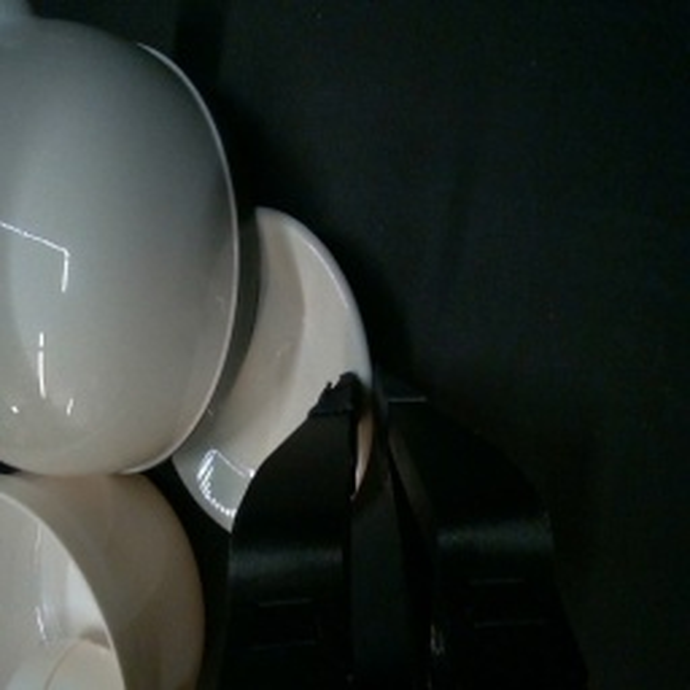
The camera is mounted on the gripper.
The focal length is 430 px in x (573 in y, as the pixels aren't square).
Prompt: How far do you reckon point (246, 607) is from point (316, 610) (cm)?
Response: 1.2 cm

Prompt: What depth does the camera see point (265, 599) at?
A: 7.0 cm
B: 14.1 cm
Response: A

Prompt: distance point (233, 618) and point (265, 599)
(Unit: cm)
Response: 0.6 cm

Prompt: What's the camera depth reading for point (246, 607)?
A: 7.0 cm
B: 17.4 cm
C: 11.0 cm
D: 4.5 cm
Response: A

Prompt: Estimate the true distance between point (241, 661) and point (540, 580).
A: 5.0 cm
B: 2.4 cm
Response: A

